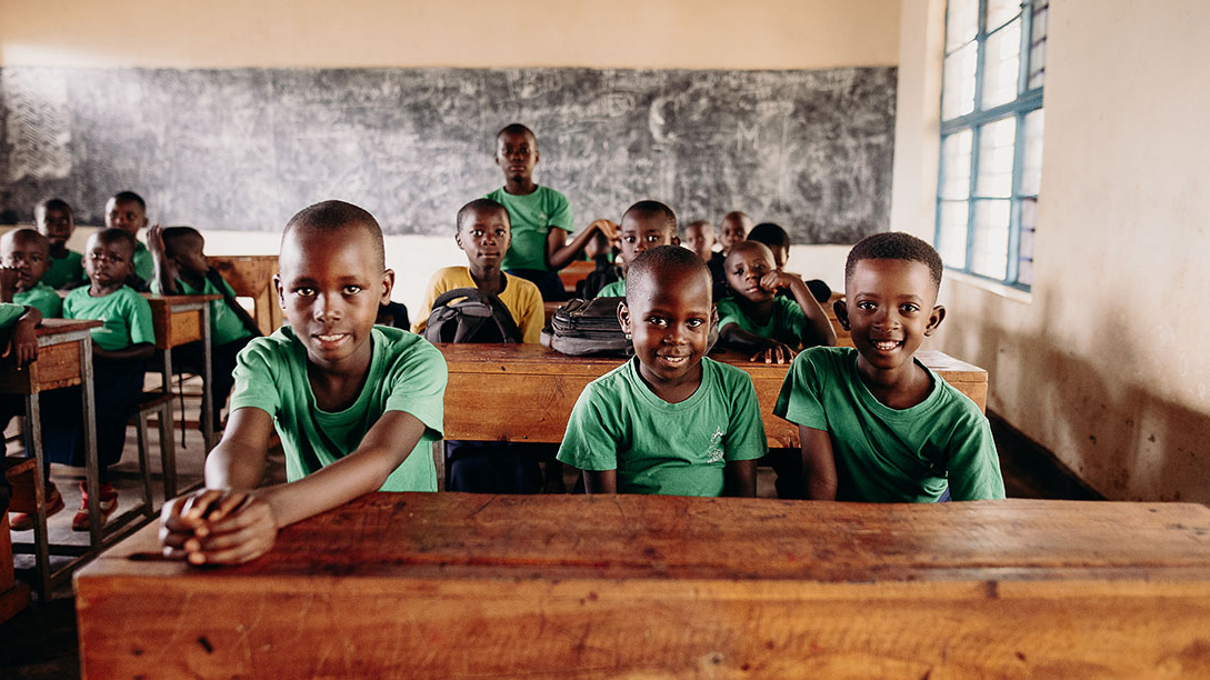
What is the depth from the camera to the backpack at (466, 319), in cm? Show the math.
Edge pixels: (422, 333), (521, 333)
Real size parallel to the image plane ~ 31.6 cm
Size in the image = 521 - 422 = 99 px
Focal length ~ 840 px
Depth = focal length * real size / size in the image = 840 * 31.6 / 99 = 268.1 cm
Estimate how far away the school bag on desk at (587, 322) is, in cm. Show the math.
Edge pixels: (542, 342), (631, 342)
Real size parallel to the image plane ~ 24.6 cm
Size in the image = 631 - 542 = 89 px
Depth = focal length * real size / size in the image = 840 * 24.6 / 89 = 232.2 cm
